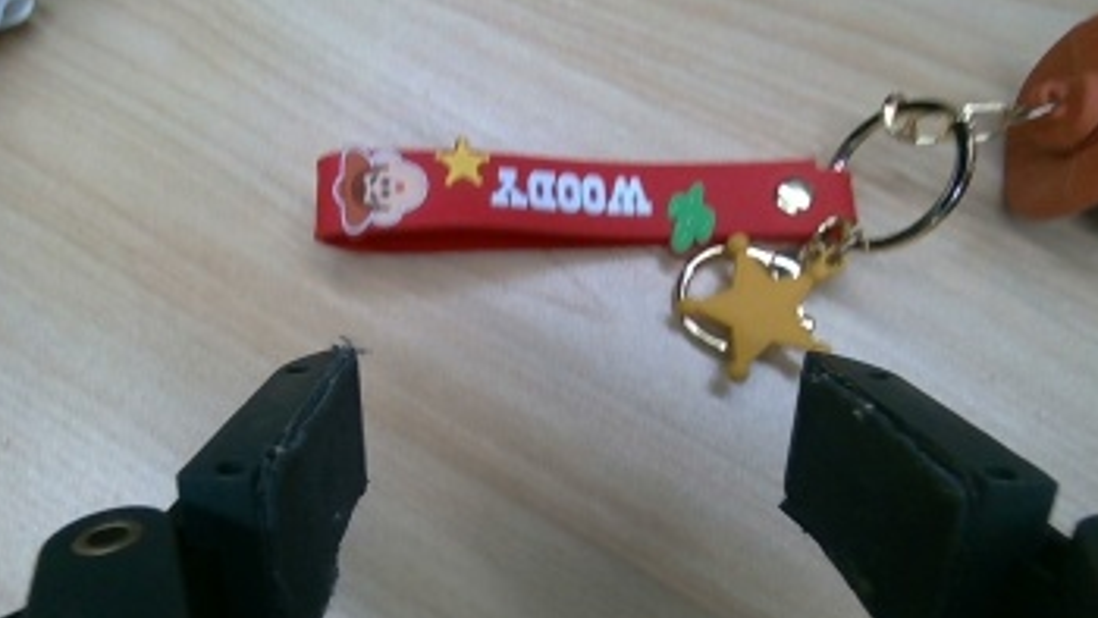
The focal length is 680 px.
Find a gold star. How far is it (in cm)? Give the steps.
Location: (754, 309)
Endpoints: (686, 299), (807, 317)
Size in pixels = √((807 − 686)² + (317 − 299)²) = 122 px
Physical size ≈ 2.4 cm
Distance = focal length × physical size ÷ size in pixels = 680 × 2.4 ÷ 122 = 13.4 cm
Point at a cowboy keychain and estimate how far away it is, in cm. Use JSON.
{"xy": [1090, 123], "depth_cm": 12.3}
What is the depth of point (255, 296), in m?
0.14
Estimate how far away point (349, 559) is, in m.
0.12
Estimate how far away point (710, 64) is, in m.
0.15
